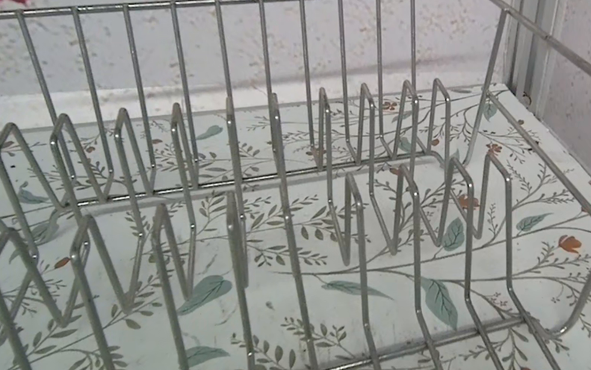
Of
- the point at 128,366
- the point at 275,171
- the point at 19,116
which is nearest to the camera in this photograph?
the point at 128,366

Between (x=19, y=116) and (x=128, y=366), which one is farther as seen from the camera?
(x=19, y=116)

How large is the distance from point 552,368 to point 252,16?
0.377 metres

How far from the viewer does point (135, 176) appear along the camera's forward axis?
1.323 feet

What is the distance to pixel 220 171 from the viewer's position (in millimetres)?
397

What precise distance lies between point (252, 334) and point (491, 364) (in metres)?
0.123

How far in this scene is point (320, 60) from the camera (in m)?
0.506

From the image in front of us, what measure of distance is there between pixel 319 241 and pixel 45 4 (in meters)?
0.301

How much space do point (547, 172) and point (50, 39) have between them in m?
0.417

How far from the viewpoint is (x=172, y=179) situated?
1.294ft

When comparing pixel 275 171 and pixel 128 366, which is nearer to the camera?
pixel 128 366

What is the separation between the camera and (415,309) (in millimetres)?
272

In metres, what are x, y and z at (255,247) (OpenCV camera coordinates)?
(-0.020, 0.036, 0.328)

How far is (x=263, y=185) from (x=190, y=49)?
0.177 m

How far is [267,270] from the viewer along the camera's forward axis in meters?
0.311

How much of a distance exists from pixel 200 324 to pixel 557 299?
7.65 inches

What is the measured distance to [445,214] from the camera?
302 mm

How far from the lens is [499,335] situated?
249 mm

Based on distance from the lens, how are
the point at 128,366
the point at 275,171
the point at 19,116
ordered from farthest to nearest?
the point at 19,116 → the point at 275,171 → the point at 128,366

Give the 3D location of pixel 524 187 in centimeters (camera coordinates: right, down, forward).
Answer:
(16.8, 0.2, 34.2)

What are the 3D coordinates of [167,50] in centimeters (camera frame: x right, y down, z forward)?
(-10.3, -11.2, 49.3)

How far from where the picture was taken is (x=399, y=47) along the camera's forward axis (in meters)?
0.502
